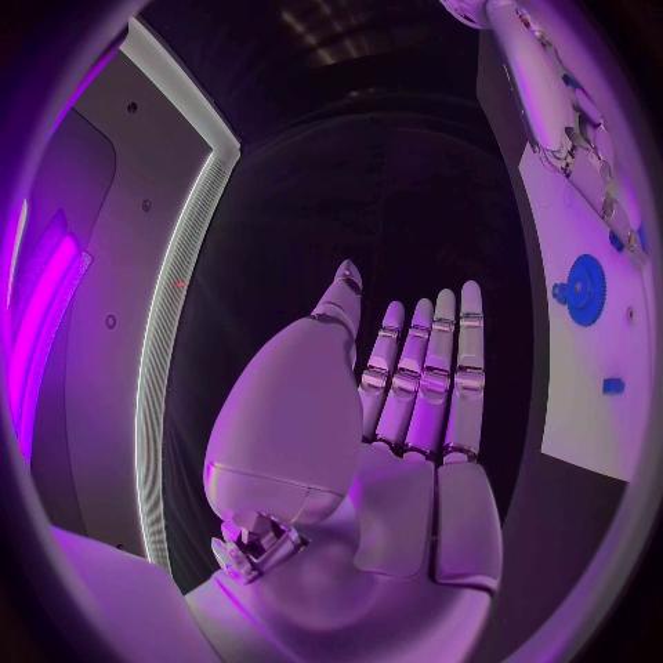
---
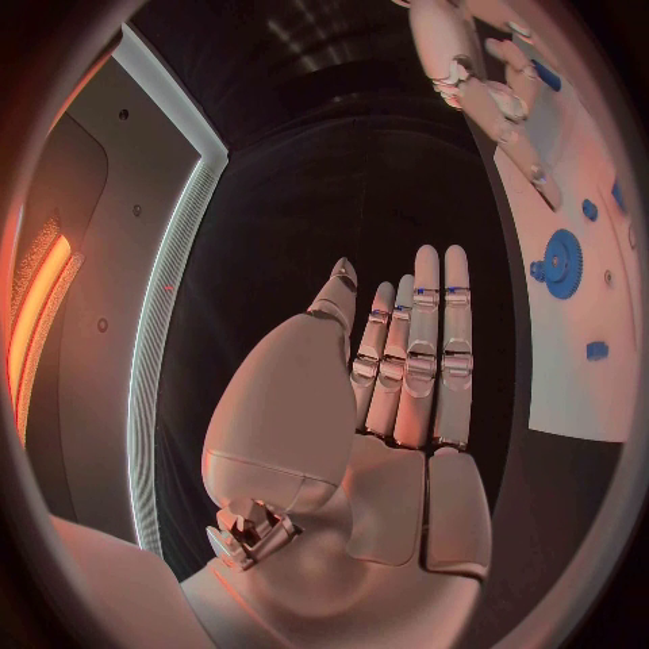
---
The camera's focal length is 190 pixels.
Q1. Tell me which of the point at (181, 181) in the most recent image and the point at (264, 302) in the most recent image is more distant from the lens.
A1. The point at (181, 181) in the most recent image

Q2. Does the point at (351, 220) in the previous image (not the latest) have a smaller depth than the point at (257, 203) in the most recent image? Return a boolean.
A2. True

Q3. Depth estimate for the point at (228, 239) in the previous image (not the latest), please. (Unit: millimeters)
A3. 927 mm

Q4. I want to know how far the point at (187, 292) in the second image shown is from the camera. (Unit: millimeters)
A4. 929 mm

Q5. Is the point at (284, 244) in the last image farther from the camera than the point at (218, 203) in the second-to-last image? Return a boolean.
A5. False

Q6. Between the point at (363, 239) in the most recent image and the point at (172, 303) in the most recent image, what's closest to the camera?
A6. The point at (363, 239) in the most recent image

